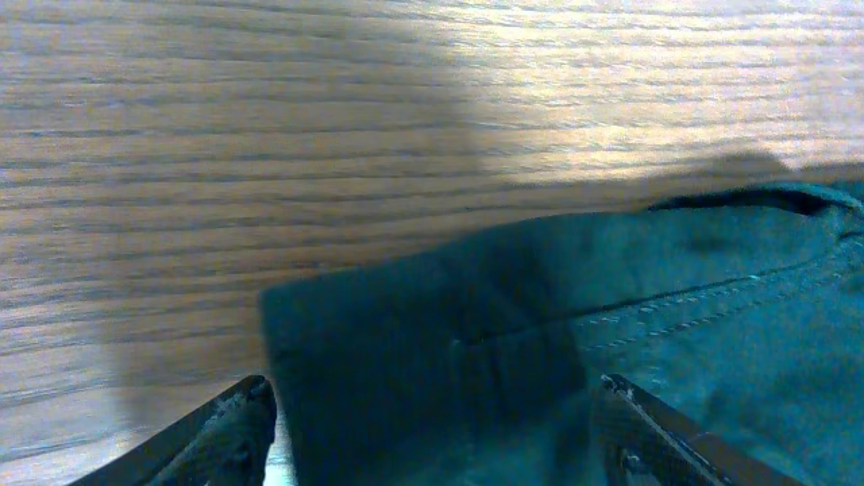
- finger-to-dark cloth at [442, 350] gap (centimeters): 2.1
